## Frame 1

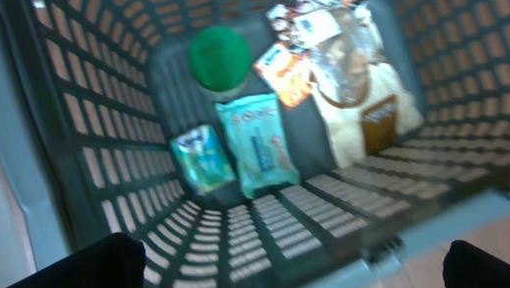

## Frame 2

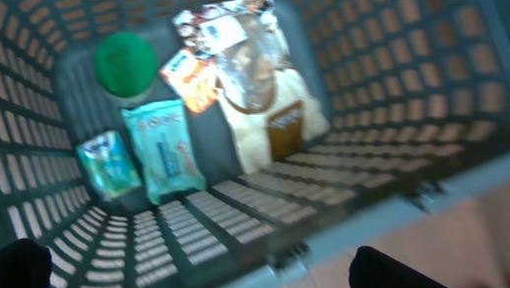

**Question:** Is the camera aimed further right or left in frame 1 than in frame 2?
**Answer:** left

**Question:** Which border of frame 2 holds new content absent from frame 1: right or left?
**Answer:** right

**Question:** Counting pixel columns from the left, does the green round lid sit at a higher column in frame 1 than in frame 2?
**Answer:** yes

